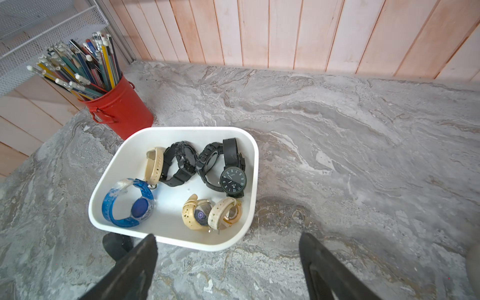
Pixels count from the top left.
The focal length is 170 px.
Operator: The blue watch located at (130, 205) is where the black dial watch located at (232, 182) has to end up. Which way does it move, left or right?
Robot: Left
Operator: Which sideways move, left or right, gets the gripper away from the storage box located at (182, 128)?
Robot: Right
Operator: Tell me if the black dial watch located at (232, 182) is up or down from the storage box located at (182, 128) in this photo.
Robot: Down
